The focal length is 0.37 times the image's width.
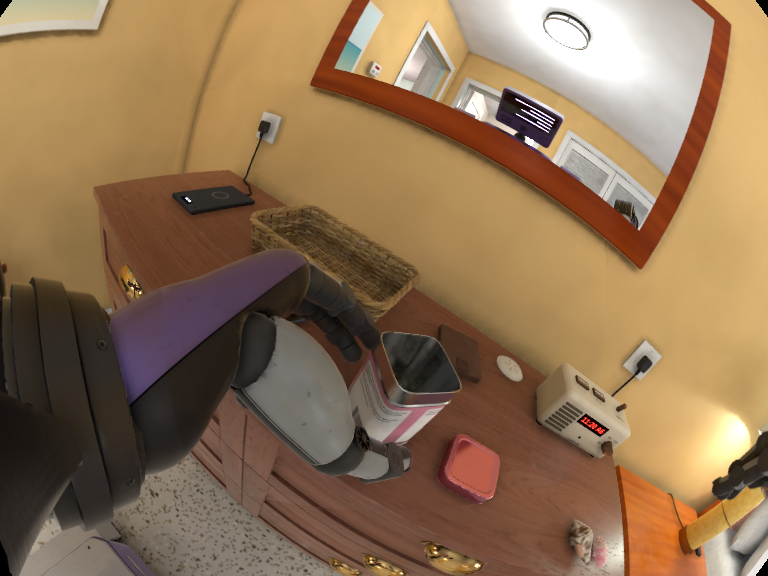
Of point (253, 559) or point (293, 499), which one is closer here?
point (293, 499)

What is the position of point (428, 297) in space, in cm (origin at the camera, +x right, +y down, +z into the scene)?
(9.8, 2.1, 62.1)

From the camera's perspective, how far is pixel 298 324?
38.7 cm

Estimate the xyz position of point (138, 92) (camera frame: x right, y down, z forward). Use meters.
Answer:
(-0.828, -0.660, 0.529)

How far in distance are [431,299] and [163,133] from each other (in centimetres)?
112.4

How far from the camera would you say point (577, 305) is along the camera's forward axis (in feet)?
1.69

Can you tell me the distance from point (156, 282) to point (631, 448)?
119.9cm

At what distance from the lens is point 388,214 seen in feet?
2.08

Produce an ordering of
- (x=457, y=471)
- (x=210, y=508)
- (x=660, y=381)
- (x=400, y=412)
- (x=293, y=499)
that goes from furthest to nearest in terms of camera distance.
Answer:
(x=210, y=508) → (x=660, y=381) → (x=293, y=499) → (x=457, y=471) → (x=400, y=412)

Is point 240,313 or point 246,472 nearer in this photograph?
point 240,313

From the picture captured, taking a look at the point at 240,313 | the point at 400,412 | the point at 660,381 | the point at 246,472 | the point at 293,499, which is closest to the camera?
the point at 240,313

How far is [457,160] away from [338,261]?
1.062ft

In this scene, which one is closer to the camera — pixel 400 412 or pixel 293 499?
pixel 400 412

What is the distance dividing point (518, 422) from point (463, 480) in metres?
0.19

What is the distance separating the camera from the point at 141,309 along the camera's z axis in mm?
75

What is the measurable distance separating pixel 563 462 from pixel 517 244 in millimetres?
431

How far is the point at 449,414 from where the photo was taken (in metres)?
0.36

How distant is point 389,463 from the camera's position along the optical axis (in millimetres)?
177

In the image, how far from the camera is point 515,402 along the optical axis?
44.1 cm

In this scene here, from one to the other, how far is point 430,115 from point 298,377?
0.56 meters

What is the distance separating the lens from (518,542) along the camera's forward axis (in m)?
0.22

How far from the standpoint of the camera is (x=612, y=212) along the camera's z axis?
407 mm

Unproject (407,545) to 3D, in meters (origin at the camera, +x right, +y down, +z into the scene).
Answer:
(0.033, 0.364, 0.283)
